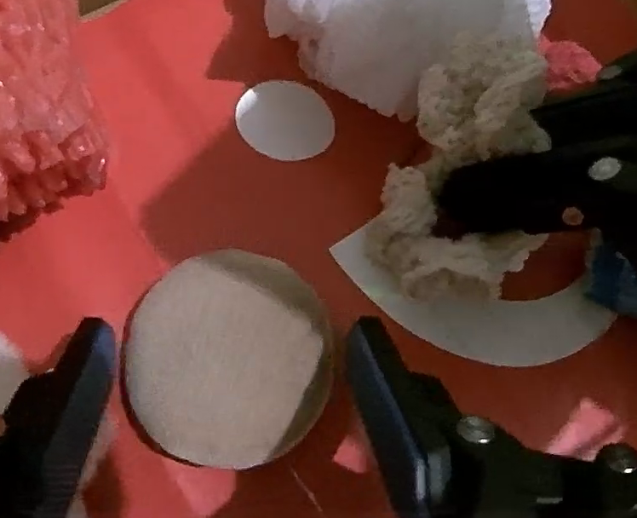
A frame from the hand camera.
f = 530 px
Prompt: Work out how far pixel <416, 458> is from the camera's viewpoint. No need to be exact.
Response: Around 8 cm

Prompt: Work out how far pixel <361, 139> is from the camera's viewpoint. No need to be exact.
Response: Around 16 cm

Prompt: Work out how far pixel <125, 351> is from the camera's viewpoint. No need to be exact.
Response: Around 12 cm

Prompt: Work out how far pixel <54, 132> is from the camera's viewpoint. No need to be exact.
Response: Around 10 cm

